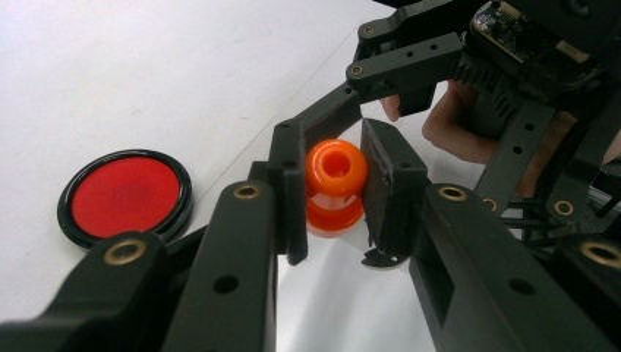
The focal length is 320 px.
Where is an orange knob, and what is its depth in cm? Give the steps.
Pixel: (337, 170)
Opposite edges: (336, 140), (336, 235)
Span in the image = 235 − 140 = 95 px
Physical span ≈ 3.1 cm
Distance from the camera = focal length × physical span ÷ span in the image = 320 × 3.1 ÷ 95 = 10.4 cm
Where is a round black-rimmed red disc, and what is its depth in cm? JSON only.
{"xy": [126, 194], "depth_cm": 17.7}
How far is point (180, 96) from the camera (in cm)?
25.3
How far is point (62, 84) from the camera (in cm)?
24.0
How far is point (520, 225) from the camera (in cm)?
11.5
